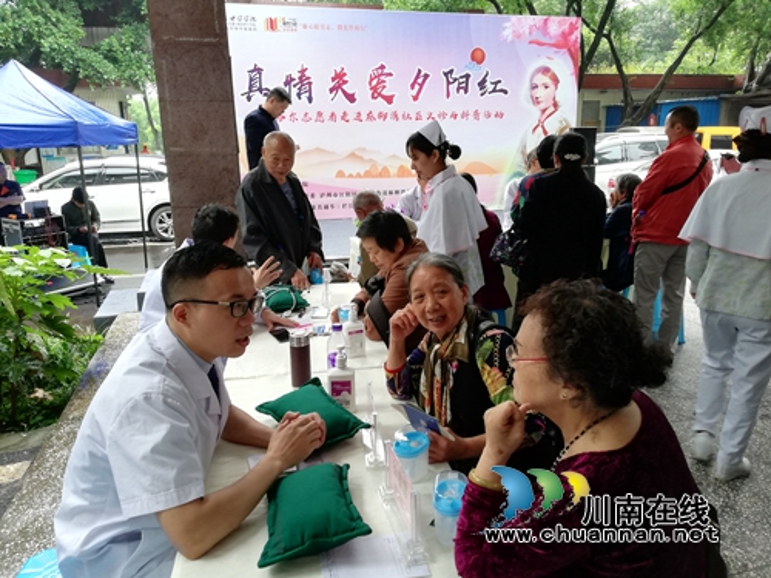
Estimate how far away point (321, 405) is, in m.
1.481
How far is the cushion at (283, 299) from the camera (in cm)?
279.9
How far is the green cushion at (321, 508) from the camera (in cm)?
113.1
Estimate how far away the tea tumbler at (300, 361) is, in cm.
185.3
